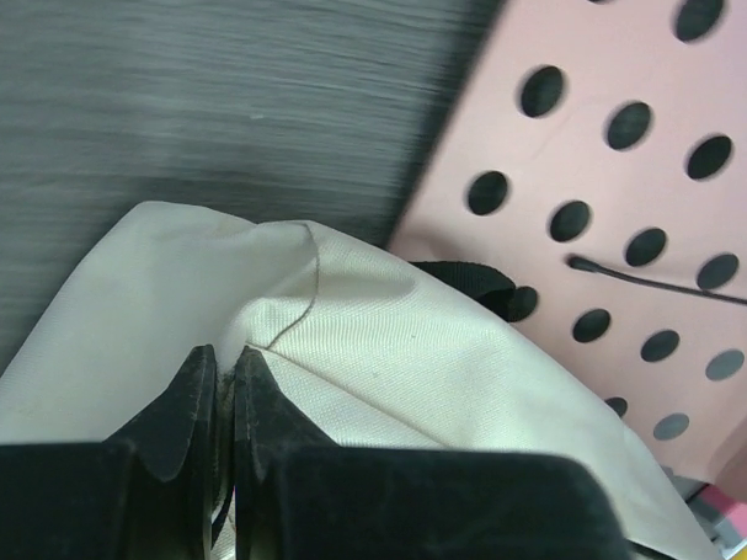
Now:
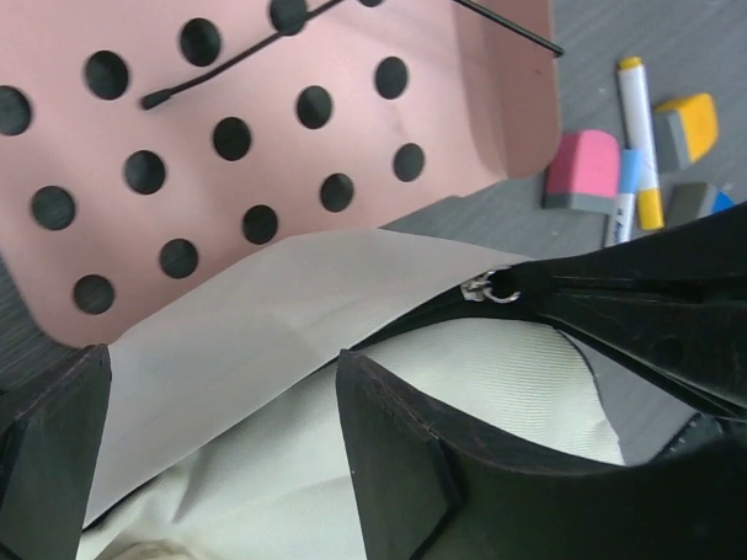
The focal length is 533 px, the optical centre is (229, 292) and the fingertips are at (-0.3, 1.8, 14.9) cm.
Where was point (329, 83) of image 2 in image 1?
[686, 340]
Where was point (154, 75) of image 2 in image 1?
[594, 247]
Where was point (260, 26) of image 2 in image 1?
[687, 276]
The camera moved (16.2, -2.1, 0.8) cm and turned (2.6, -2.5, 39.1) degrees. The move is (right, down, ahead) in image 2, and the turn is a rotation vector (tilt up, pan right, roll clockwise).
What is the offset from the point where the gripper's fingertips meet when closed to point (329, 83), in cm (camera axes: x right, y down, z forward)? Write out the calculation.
In image 1: (686, 340)
Lens distortion: small
Corrected for the turn = (686, 340) rotated by (-2.6, 2.5, -39.1) degrees = (655, 48)
Shift in x = 655 - 329 = 326 px
Pixels from centre = 655 - 229 = 426 px
Depth = (focal length * move right - pixels from centre * move ahead) / shift = (533 * 16.2 - 426 * 0.8) / 326 = (8634.6 - 340.8) / 326 = 8293.8 / 326 = 25.4 cm
Right of the camera = (x - centre x) * depth / focal length = (329 - 229) * 25.4 / 533 = 4.8 cm
Down from the camera = (y - centre y) * depth / focal length = (83 - 292) * 25.4 / 533 = -10.0 cm
From the fingertips = (right, down, depth) - fingertips = (4.8, -10.0, 25.4) - (-0.3, 1.8, 14.9) = (5.1, -11.8, 10.5) cm
Between the fingers? no
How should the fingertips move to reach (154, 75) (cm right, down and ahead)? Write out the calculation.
In image 1: (594, 247)
Lens distortion: small
Corrected for the turn = (594, 247) rotated by (-2.6, 2.5, -39.1) degrees = (517, 38)
Shift in x = 517 - 154 = 363 px
Pixels from centre = 517 - 229 = 288 px
Depth = (focal length * move right - pixels from centre * move ahead) / shift = (533 * 16.2 - 288 * 0.8) / 363 = (8634.6 - 230.4) / 363 = 8404.2 / 363 = 23.2 cm
Right of the camera = (x - centre x) * depth / focal length = (154 - 229) * 23.2 / 533 = -3.3 cm
Down from the camera = (y - centre y) * depth / focal length = (75 - 292) * 23.2 / 533 = -9.4 cm
From the fingertips = (right, down, depth) - fingertips = (-3.3, -9.4, 23.2) - (-0.3, 1.8, 14.9) = (-3.0, -11.2, 8.3) cm
Between the fingers? no
